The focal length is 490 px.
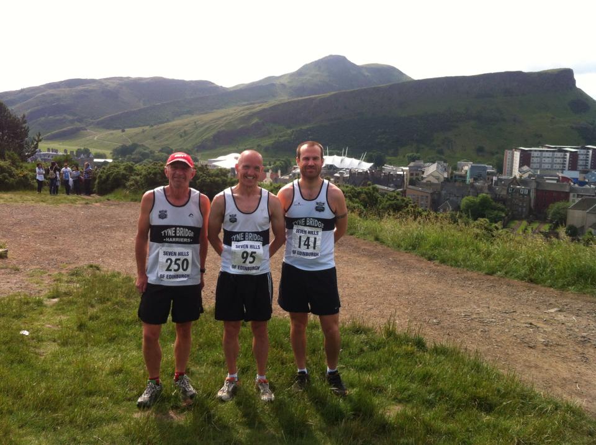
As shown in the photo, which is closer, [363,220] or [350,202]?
[363,220]

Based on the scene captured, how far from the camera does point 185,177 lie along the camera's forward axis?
3652 millimetres

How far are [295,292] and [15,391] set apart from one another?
2.14 metres

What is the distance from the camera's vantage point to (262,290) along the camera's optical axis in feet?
12.0

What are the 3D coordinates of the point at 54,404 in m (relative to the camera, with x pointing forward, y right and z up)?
(3.38, -1.70, -1.27)

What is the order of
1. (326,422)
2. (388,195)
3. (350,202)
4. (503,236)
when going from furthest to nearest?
(388,195) > (350,202) > (503,236) > (326,422)

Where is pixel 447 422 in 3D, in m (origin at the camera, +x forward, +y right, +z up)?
(3.50, 1.08, -1.44)

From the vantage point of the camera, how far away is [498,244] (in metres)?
8.97

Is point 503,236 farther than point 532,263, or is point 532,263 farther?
point 503,236

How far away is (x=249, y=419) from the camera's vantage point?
3.45m

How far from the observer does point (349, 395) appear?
3.81m

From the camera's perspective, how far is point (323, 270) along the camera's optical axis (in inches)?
150

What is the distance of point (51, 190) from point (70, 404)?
18.1 m

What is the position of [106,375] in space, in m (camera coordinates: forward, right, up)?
(3.92, -1.55, -1.24)

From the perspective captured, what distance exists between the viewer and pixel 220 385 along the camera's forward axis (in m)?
3.87

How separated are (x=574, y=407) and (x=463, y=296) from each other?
3134mm

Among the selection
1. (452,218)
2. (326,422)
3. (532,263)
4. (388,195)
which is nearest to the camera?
(326,422)

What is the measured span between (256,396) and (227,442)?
60 cm

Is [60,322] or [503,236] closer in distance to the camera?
[60,322]

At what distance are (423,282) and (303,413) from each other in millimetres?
4569

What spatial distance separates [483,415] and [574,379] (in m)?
1.37

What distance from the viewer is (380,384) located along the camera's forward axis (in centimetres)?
401

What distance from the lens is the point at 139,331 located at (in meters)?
5.02
